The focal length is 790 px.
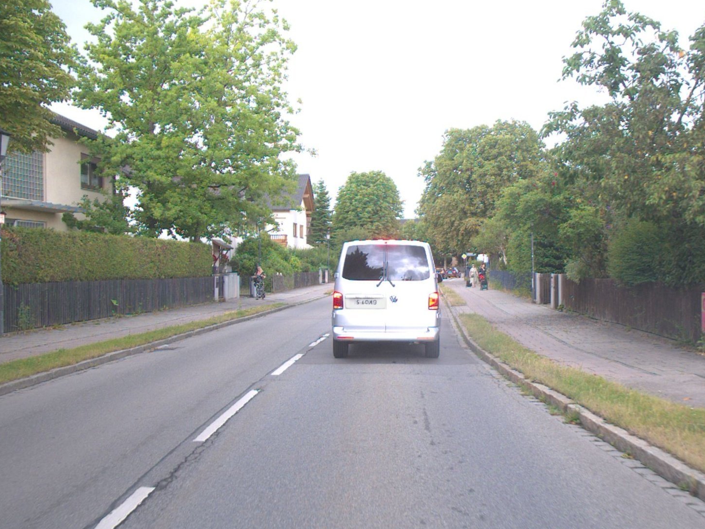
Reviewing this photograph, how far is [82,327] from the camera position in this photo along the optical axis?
65.5 feet

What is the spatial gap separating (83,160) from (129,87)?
3.34 m

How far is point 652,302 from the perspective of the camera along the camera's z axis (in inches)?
596

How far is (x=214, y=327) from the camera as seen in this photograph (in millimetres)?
20952

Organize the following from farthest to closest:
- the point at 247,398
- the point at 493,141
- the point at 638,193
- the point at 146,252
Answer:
the point at 493,141 > the point at 146,252 > the point at 638,193 > the point at 247,398

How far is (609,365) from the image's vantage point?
35.8 feet

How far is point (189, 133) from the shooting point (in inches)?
1209

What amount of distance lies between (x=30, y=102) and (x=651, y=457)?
16652 mm

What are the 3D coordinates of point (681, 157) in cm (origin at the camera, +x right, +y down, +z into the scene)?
(444, -138, 1045)

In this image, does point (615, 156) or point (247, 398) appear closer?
point (247, 398)

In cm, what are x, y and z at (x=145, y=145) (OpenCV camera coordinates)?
(-796, -435, 3076)

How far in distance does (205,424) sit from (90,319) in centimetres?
1470

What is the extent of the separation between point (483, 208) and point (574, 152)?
5127 centimetres

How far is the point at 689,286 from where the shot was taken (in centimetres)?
1293

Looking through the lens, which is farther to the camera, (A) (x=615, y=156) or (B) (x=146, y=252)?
(B) (x=146, y=252)

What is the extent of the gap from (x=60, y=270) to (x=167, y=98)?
11444mm

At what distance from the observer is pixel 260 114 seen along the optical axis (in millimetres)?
31017

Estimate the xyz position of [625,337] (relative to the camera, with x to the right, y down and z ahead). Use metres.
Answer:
(5.20, 1.33, 14.77)

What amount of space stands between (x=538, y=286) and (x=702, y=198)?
64.3 ft

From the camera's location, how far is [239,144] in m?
31.0

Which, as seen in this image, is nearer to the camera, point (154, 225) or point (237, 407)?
point (237, 407)

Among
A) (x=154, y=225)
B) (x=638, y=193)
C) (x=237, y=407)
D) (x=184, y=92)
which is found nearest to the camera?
(x=237, y=407)

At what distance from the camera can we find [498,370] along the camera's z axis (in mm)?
11785
